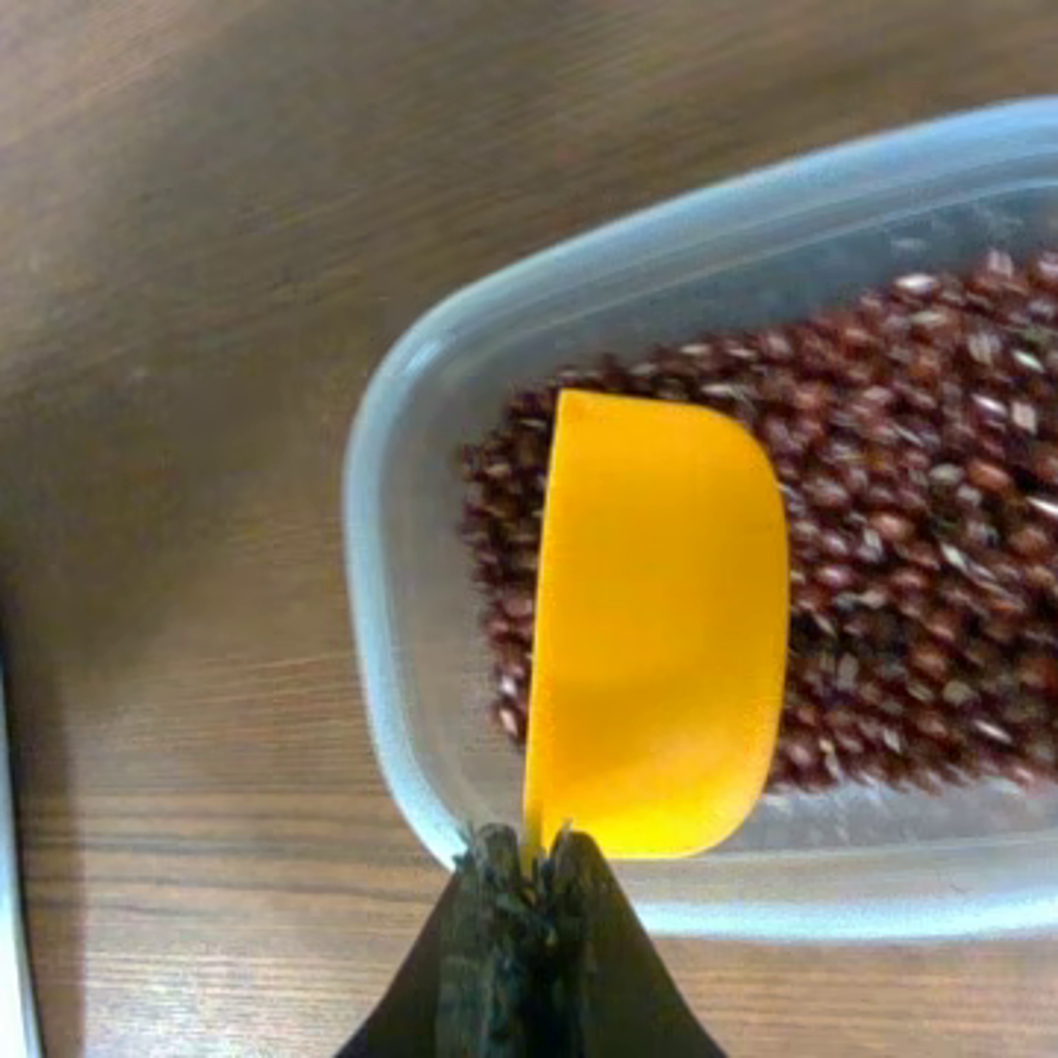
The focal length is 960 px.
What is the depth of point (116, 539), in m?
0.32
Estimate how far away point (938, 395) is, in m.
0.17
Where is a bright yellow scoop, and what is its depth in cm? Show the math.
Location: (662, 571)
Edges: (647, 855), (674, 406)
Span in the image = √((674 - 647)² + (855 - 406)²) = 450 px
Real span ≈ 5.6 cm
Depth = focal length · real span / span in the image = 960 · 5.6 / 450 = 11.9 cm
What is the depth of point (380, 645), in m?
0.18
